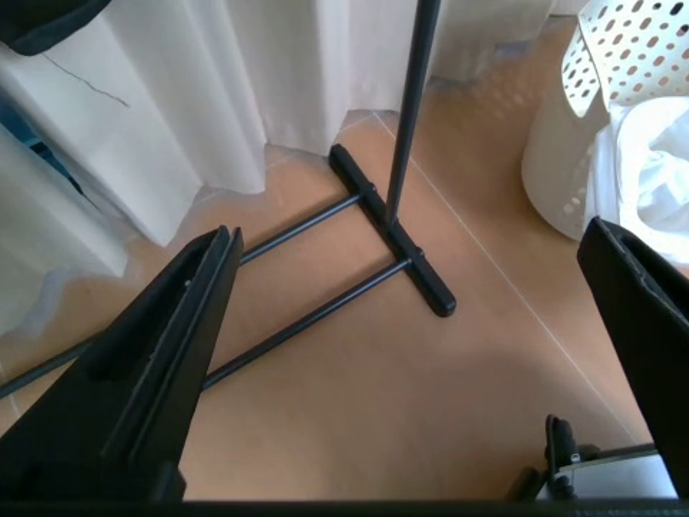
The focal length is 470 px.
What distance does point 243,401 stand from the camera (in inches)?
31.59

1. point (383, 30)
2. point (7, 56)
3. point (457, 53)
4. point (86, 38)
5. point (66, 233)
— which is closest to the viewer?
point (7, 56)

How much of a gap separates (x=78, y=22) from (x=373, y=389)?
64.7 cm

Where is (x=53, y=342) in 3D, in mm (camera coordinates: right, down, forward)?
(-502, 145, 844)

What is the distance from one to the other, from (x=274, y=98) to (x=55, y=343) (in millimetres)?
569

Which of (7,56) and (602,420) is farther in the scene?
(602,420)

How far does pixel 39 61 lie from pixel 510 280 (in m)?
0.768

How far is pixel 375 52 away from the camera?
85.0cm

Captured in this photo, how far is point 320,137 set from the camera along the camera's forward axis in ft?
2.972

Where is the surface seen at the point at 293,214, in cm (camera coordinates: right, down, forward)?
(-9.9, -8.7, 93.5)

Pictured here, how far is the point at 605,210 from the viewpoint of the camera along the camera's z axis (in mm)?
607

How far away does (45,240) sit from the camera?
2.375ft

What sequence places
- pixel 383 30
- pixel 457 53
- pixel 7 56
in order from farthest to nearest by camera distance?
pixel 457 53 > pixel 383 30 > pixel 7 56

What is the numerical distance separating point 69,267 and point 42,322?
0.382 ft

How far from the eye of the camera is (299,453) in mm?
770

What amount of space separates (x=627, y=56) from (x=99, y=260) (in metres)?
1.016

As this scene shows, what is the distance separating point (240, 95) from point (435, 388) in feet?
1.881

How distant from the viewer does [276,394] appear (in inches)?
31.72

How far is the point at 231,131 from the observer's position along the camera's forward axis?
733 millimetres

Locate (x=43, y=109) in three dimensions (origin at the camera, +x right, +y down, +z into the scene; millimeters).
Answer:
(-317, -158, 517)

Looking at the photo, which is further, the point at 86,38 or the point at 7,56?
the point at 86,38

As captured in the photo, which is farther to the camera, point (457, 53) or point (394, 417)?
point (457, 53)

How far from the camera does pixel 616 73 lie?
2.938ft
